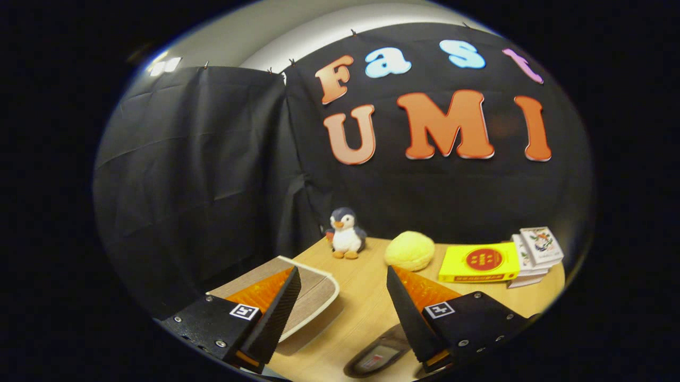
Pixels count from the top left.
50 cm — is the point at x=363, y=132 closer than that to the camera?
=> no
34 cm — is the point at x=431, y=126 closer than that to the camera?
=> no
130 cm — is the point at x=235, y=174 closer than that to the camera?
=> yes
